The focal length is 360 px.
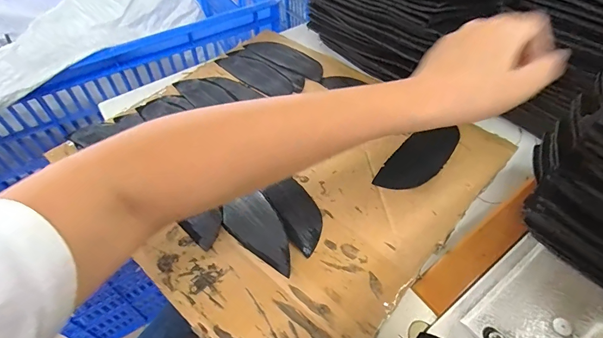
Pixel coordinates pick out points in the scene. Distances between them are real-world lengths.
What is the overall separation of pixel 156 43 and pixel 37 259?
1.452ft

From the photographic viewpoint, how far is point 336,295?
30.3 cm

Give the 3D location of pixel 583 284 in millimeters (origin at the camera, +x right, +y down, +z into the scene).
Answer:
(217, 88, 277)

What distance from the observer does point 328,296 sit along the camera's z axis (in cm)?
30.3

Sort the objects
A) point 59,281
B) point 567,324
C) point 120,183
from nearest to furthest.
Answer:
1. point 59,281
2. point 120,183
3. point 567,324

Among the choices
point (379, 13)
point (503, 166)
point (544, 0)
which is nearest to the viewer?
point (544, 0)

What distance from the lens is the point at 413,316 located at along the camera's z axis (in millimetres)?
295

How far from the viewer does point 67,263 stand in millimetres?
185

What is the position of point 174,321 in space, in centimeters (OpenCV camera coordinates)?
(-15.6, 18.7, 45.5)

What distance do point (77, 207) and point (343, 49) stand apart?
401 mm

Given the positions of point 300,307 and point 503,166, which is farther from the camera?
point 503,166

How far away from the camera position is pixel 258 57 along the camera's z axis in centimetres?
52.7

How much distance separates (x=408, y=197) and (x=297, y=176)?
0.377 ft

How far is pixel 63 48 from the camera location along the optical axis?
20.41 inches

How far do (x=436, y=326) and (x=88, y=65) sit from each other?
20.69 inches

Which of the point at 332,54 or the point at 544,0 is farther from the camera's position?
the point at 332,54

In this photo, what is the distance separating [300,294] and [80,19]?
505 millimetres

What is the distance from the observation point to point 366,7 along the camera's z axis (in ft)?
1.417

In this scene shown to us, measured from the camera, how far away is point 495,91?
0.754 feet

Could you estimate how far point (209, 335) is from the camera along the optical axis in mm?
289

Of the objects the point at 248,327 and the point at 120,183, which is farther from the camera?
the point at 248,327

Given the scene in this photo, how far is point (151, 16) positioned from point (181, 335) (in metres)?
0.491

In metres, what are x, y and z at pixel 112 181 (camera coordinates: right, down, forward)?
(-0.106, 0.007, 0.206)
